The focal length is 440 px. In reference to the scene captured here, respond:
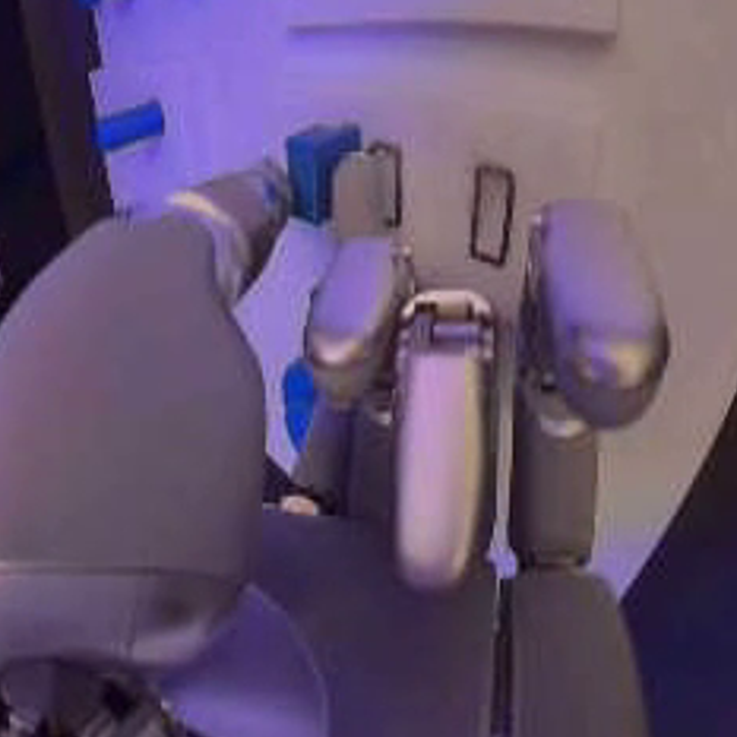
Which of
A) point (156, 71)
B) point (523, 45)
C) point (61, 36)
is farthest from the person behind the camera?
point (61, 36)

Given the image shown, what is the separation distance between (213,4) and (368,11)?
0.08 metres

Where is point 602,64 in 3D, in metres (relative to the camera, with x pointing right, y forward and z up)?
(0.062, 0.089, 0.056)

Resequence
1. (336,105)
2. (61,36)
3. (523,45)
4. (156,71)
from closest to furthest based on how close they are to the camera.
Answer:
(523,45), (336,105), (156,71), (61,36)

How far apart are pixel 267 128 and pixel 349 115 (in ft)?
0.14

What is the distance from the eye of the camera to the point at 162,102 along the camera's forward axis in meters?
0.19

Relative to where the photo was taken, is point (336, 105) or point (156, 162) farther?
point (156, 162)

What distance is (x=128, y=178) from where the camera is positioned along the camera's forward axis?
0.24 metres

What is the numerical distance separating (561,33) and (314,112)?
8.6cm

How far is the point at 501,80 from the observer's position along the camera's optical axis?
0.337ft

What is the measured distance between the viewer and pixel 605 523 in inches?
5.89

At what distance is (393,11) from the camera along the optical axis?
0.341 ft

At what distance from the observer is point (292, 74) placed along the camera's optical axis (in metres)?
0.14

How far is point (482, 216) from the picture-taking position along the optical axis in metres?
0.12

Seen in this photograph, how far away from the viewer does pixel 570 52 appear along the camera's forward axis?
91 millimetres

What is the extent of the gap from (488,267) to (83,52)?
31.8 cm

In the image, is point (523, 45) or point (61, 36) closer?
point (523, 45)

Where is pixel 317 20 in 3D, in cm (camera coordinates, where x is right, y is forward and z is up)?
(-1.3, 11.7, 8.8)

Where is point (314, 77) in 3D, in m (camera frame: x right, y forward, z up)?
(-0.016, 0.133, 0.080)

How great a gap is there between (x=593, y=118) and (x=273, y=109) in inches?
4.46

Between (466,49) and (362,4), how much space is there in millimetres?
33

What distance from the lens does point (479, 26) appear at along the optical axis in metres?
0.10

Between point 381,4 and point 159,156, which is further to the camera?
point 159,156
